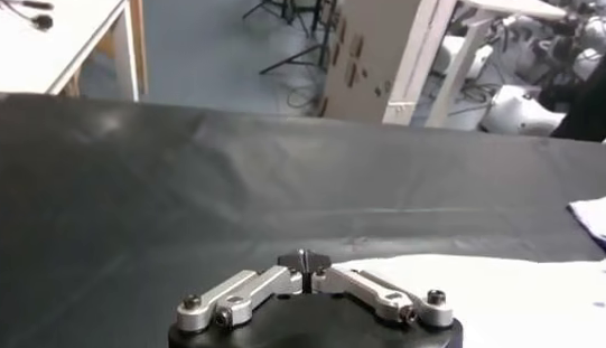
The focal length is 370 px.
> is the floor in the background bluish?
yes, the floor back there looks blue-grey.
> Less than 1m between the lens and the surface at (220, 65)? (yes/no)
No.
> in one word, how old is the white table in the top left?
unknown
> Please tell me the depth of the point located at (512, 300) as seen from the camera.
0.29m.
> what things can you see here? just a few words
gripper, dark-covered table, white cloth-like material, white table, floor, background clutter
